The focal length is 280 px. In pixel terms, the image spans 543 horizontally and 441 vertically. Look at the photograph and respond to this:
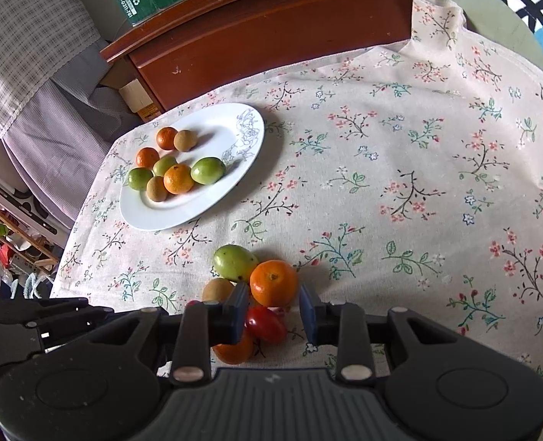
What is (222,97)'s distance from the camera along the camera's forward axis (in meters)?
0.40

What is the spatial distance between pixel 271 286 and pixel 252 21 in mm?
344

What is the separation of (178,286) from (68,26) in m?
0.67

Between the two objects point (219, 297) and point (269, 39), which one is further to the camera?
point (269, 39)

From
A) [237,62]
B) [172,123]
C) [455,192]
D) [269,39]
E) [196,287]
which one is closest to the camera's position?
[455,192]

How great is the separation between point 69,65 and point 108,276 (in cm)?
52.1

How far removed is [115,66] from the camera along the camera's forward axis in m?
0.58

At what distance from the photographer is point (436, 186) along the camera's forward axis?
0.678 feet

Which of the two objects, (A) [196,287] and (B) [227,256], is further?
(A) [196,287]

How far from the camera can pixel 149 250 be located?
28.2 cm

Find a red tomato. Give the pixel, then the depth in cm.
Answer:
(265,324), 17.8 cm

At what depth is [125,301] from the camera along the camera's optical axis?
0.830ft

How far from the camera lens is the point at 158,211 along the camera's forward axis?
0.991ft

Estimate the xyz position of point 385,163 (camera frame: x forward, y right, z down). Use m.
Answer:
(0.239, 0.102, -0.051)

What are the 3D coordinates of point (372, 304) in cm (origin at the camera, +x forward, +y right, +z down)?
(17.6, 6.8, 5.6)

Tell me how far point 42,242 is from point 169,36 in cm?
83.5

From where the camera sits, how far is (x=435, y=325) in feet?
0.24

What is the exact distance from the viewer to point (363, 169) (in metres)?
0.25

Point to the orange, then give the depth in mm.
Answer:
(274, 282), 187 mm
